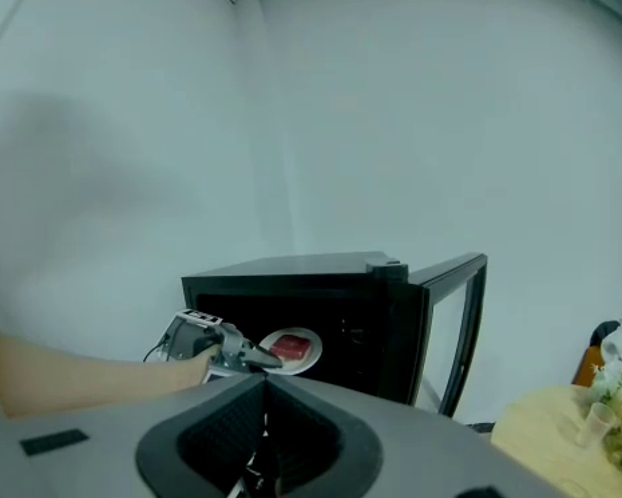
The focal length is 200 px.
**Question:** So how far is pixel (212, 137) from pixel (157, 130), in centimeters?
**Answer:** 22.0

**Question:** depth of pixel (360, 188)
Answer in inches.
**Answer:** 30.9

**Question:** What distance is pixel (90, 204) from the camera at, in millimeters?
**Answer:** 240

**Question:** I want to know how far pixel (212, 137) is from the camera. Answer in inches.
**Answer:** 23.3

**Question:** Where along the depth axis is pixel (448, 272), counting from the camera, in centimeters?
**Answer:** 25.0

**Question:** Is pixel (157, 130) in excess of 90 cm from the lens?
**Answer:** no

